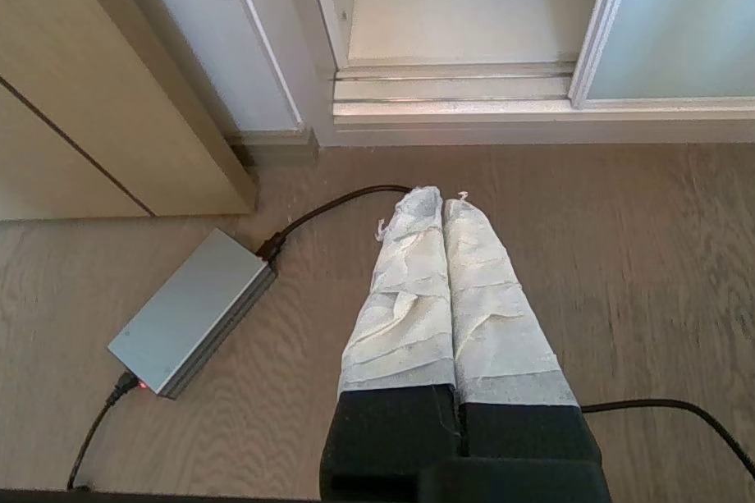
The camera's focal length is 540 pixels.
Q: Determine the physical width of the grey power adapter at (183, 323). Use millimetres. Leave out the unit.
A: 107
Q: What's the biggest dimension of the grey power adapter at (183, 323)? Use millimetres. Leave out the unit.
A: 206
Q: Along the viewing direction, how far away is the grey power adapter at (183, 323)? Use millimetres. Leave out the unit.
A: 684
